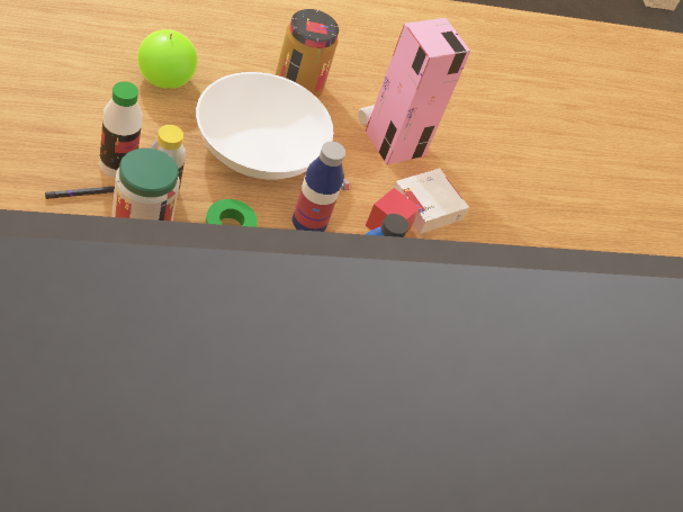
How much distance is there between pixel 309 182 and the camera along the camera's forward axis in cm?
128.5

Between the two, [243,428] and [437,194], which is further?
[437,194]

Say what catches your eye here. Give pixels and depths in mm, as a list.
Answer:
- bowl (262, 124): 1449 mm
- box (416, 89): 1352 mm
- jar (308, 50): 1424 mm

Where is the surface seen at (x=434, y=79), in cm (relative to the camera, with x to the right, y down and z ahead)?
(12.3, -23.3, 135.3)

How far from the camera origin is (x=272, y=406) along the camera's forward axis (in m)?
0.81

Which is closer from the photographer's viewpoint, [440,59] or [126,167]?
[126,167]

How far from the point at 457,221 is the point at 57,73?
582mm

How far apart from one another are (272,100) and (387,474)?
0.69 m

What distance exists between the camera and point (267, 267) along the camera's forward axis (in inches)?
26.09

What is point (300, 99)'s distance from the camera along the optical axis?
145.0cm

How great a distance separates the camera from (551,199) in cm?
150.3

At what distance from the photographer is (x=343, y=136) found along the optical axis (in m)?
1.48

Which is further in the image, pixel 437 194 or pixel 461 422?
pixel 437 194

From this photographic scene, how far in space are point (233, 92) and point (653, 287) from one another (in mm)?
838

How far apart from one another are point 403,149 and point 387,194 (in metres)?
0.11

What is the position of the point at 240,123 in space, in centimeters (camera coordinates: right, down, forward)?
(-14.0, -18.4, 143.9)

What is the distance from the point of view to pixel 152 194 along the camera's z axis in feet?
3.97

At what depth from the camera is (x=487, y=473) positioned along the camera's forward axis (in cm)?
95.4
